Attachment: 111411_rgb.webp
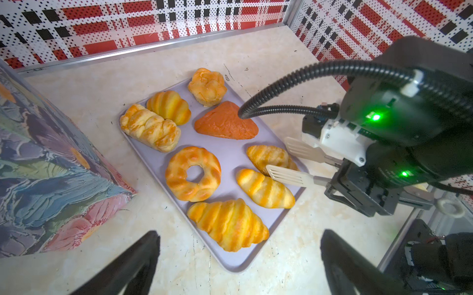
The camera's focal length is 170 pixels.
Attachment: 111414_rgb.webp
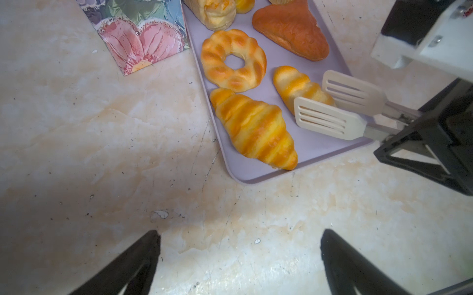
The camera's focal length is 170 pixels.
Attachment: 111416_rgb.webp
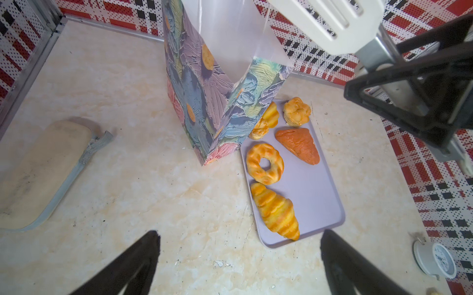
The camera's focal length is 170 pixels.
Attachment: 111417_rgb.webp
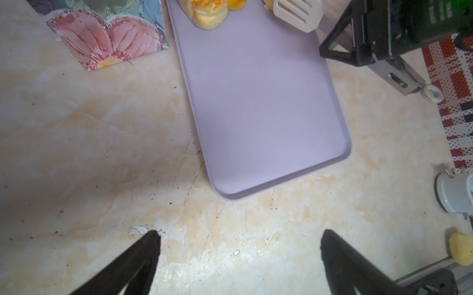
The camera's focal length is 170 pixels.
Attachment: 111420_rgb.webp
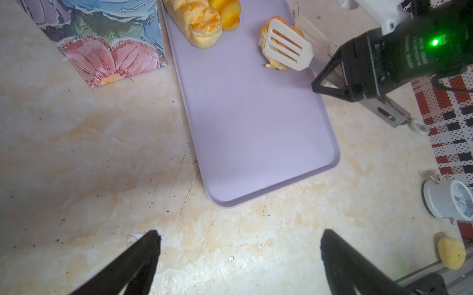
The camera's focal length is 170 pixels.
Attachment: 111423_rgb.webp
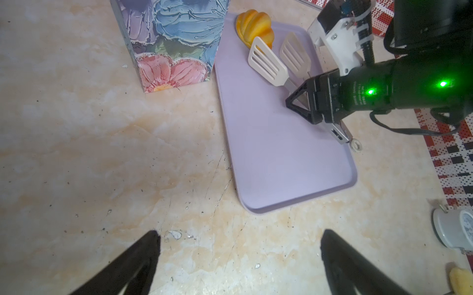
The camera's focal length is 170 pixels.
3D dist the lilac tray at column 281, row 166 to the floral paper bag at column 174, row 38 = 24.1 cm
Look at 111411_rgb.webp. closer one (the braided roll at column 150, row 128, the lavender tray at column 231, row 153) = the braided roll
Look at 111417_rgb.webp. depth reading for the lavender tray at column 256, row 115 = 27.1 cm
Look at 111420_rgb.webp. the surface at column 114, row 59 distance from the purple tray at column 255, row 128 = 21.8 cm
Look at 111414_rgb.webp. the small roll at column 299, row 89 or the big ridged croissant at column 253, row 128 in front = the big ridged croissant
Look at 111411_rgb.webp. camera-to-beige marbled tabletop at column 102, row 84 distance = 37.8 cm
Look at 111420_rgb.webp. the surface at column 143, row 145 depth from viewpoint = 23.5 cm
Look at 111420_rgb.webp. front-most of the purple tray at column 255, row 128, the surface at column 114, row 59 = the surface at column 114, row 59
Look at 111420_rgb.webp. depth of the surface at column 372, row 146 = 37.5 cm
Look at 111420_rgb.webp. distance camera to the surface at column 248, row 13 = 34.2 cm
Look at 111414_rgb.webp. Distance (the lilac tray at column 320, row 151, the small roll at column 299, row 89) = 9.6 cm
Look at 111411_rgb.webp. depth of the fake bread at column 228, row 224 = 27.7 cm
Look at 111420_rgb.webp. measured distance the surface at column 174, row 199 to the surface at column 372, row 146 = 42.0 cm
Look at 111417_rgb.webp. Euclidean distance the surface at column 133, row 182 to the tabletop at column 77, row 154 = 6.9 cm
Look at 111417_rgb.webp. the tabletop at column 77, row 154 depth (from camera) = 19.6 cm
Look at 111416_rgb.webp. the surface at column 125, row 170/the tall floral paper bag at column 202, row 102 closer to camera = the tall floral paper bag at column 202, row 102
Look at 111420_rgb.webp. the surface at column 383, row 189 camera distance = 35.7 cm
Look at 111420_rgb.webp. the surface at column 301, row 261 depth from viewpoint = 26.8 cm
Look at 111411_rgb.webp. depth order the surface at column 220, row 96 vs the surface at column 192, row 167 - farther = the surface at column 220, row 96
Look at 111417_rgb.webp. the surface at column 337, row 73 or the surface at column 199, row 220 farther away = the surface at column 337, row 73
